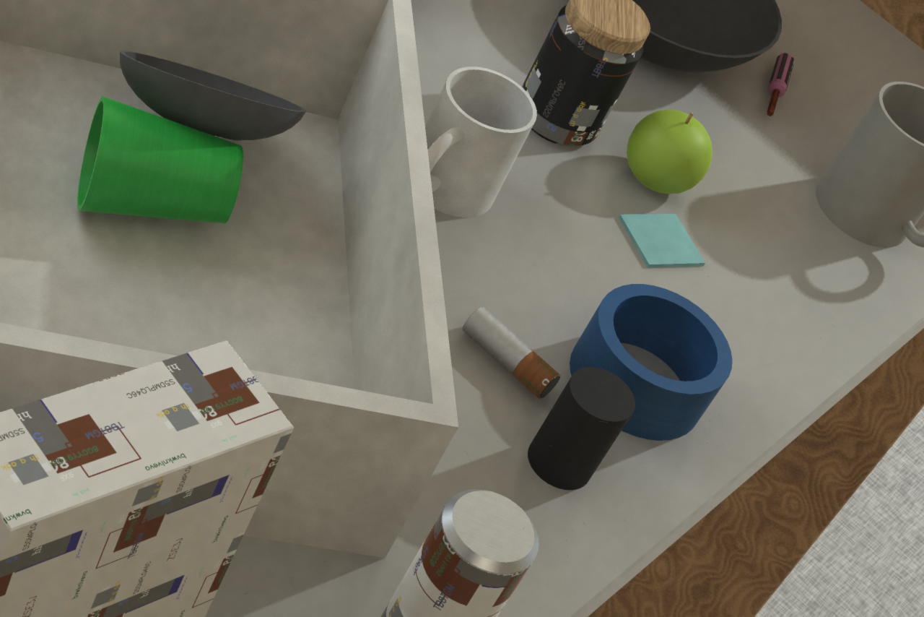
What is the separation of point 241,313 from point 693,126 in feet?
1.352

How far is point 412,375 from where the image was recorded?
1073 millimetres

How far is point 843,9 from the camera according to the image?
175.6 centimetres

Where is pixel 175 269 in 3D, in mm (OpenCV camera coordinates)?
(-181, -25, 1197)

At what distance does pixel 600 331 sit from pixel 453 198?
0.533 ft

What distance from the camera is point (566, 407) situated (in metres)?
1.158

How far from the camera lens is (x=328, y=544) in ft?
3.564

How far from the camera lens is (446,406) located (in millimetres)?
1030

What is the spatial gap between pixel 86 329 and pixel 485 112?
0.361m

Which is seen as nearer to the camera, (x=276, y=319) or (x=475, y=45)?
(x=276, y=319)

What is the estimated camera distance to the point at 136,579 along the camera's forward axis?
33.94 inches

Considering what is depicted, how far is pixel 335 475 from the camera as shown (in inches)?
41.05

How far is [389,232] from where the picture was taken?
46.30 inches

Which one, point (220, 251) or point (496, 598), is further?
point (220, 251)

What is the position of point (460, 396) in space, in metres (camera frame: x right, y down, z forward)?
(-0.001, 0.056, 1.216)

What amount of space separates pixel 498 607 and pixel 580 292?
1.306ft

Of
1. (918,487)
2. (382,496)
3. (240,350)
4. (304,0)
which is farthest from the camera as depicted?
(918,487)

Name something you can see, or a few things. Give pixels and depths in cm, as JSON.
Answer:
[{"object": "cylinder", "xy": [580, 428], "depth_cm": 115.5}]
